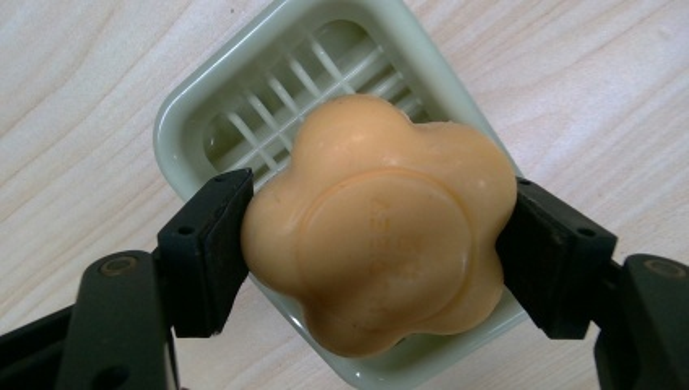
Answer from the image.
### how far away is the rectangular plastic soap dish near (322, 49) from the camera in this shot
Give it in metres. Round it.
It's roughly 0.11 metres from the lens.

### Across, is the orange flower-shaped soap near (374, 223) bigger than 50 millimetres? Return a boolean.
true

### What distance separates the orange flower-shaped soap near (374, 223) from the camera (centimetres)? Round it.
Its depth is about 7 centimetres.

